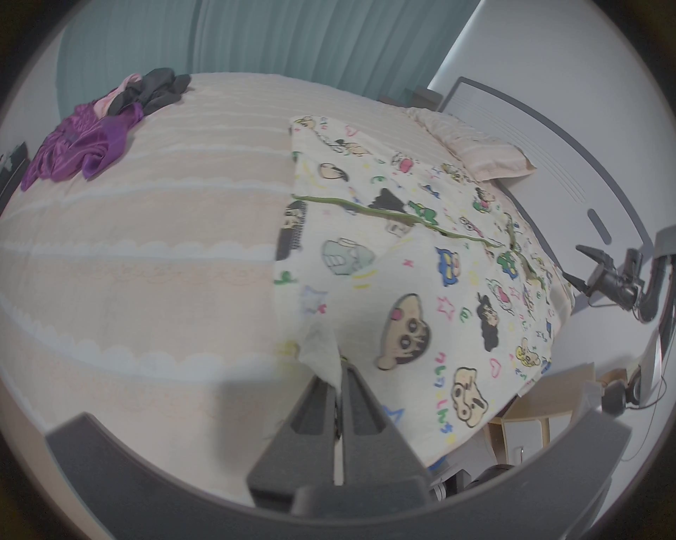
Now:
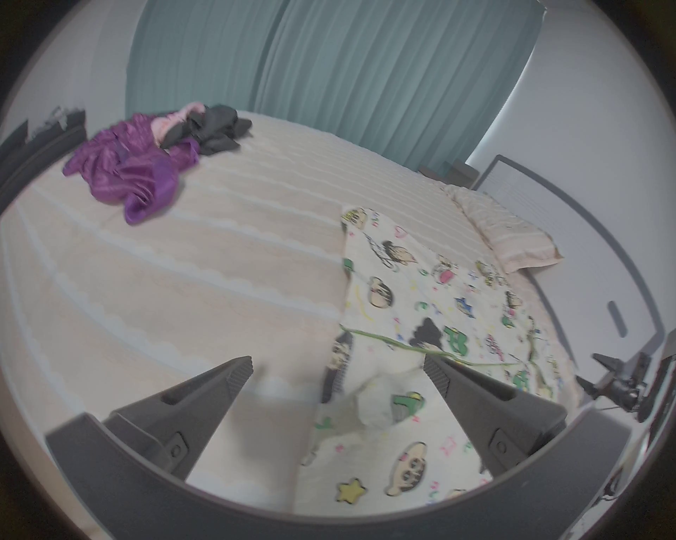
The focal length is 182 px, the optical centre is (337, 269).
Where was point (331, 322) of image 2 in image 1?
[282, 195]
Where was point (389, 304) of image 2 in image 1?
[343, 179]
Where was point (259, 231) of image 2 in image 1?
[206, 145]
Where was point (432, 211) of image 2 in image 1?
[391, 126]
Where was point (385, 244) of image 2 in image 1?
[336, 141]
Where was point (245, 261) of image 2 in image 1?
[194, 166]
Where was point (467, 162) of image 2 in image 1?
[429, 87]
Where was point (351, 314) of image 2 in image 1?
[301, 184]
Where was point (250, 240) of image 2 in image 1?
[198, 152]
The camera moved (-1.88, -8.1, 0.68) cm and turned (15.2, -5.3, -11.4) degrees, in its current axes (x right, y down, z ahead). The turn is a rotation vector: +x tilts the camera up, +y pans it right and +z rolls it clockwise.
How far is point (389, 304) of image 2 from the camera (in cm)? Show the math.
Match in image 1: (343, 179)
Lens distortion: too large to triangulate
Depth by eye ≈ 19.5 cm
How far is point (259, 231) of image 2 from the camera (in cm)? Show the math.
Match in image 1: (206, 145)
Lens distortion: too large to triangulate
Depth by eye ≈ 20.8 cm
